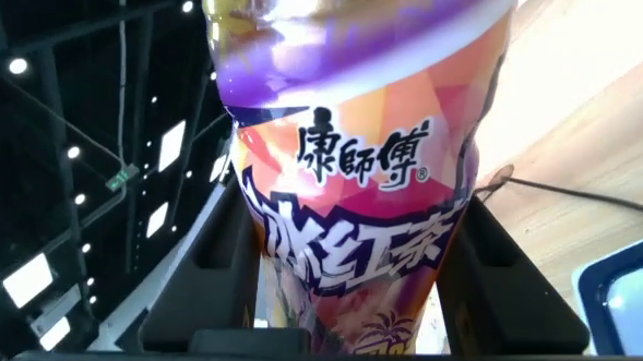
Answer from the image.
Work out how far the spot at pixel (621, 273) is from the camera's viewpoint. Answer in cm. Number only. -> 26.8
Is the spot at pixel (635, 145) farther from the camera than the spot at pixel (571, 115)? -> nope
how far between the spot at pixel (621, 273) and the spot at pixel (588, 51)
Answer in cm. Number only. -> 27.9
60 centimetres — is the spot at pixel (631, 49) closer than that to the camera? -> yep
What is the true 3D distance from the spot at pixel (635, 145) to the spot at pixel (580, 201), in cm? Number only. -> 6.7
Is the spot at pixel (580, 201) farther from the camera than the spot at pixel (588, 51), or is it the other way around? -> spot at pixel (588, 51)
